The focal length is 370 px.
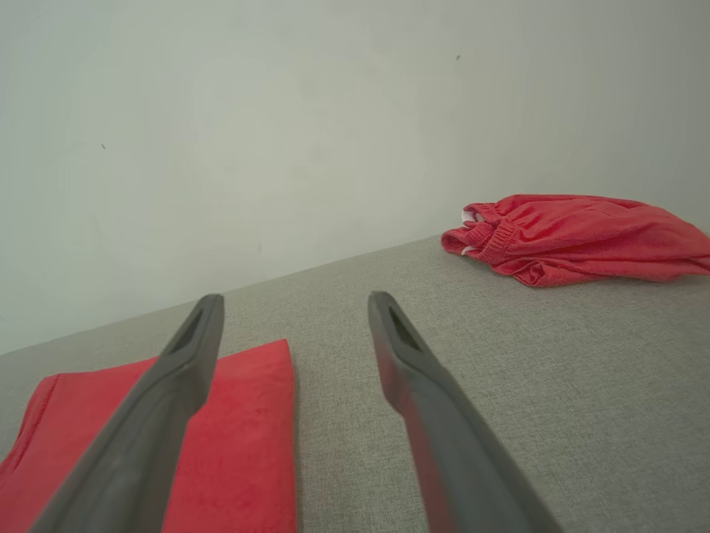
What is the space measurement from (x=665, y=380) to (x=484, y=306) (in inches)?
4.88

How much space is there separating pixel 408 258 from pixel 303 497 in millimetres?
309

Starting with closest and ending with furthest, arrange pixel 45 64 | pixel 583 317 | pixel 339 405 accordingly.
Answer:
pixel 339 405 < pixel 583 317 < pixel 45 64

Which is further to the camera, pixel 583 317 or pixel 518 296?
pixel 518 296

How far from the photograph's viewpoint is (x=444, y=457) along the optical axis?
0.207ft

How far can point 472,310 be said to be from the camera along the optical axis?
320 millimetres

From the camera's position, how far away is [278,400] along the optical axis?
0.758 ft

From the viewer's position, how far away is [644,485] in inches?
7.00

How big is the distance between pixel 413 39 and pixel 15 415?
0.691 metres

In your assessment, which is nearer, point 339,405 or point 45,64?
point 339,405

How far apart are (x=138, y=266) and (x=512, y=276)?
639 mm

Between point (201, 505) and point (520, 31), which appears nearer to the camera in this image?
point (201, 505)

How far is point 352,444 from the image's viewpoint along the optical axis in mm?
221

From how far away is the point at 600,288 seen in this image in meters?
0.315

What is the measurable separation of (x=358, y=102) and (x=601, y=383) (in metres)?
0.514

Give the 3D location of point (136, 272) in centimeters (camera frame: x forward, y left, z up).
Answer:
(66.3, 42.5, -0.8)

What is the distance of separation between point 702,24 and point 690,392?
670mm

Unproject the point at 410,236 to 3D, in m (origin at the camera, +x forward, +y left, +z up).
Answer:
(0.688, -0.099, 0.055)

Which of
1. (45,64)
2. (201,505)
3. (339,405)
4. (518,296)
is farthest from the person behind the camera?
(45,64)

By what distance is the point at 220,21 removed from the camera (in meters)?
0.538

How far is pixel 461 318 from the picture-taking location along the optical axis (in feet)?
1.025

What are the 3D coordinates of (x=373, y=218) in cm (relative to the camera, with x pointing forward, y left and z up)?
(67.0, -3.1, 8.7)

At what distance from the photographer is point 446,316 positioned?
1.044ft
